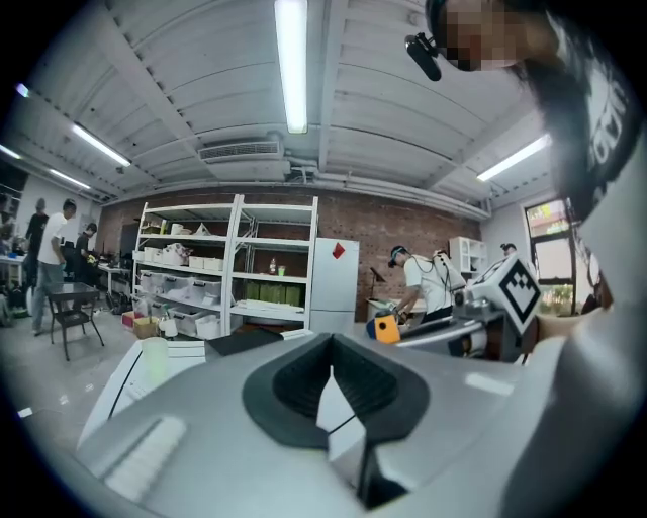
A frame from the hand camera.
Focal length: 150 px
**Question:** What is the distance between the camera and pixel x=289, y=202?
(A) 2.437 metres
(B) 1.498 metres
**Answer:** (A)

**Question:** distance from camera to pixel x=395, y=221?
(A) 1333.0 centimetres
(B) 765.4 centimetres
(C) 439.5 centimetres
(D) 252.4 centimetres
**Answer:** (D)

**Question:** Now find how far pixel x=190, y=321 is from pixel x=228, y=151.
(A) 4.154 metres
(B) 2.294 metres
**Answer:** (B)

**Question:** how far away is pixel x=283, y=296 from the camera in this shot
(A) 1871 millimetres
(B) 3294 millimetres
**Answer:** (A)

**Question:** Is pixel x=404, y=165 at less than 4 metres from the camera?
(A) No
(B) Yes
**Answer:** (B)

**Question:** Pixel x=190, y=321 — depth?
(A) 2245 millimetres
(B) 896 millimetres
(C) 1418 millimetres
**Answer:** (C)

